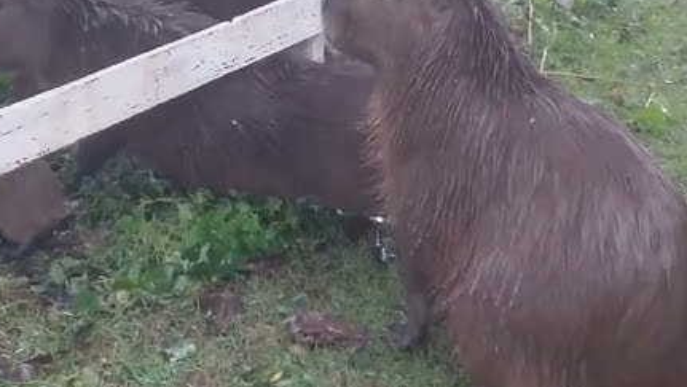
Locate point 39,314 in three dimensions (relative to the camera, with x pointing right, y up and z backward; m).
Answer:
(-0.83, -0.33, -3.45)

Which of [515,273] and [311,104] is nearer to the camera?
[515,273]

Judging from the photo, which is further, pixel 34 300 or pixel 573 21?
pixel 573 21

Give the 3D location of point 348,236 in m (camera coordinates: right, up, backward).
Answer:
(0.01, -0.13, -3.89)

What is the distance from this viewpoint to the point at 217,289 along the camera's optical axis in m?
3.60

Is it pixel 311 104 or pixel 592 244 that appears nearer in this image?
pixel 592 244

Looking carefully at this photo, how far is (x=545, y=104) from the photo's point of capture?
306 cm

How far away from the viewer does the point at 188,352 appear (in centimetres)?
329

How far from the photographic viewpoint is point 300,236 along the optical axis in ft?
12.6

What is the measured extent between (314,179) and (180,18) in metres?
0.82

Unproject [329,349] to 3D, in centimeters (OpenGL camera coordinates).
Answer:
(-4, -41, -334)

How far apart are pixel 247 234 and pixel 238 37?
61 centimetres

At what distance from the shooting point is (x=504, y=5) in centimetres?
562

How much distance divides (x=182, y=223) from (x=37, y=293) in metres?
0.49

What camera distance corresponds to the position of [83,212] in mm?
4003

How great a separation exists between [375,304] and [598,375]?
89cm

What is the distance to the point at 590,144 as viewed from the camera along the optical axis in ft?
9.65

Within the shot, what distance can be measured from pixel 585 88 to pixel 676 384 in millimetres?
2192

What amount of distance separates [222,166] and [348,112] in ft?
1.47

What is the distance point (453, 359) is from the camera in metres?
3.34

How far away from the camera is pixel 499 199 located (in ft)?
9.75

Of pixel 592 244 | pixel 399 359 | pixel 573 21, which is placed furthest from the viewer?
pixel 573 21

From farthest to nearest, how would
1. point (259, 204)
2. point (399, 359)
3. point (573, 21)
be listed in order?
point (573, 21) → point (259, 204) → point (399, 359)
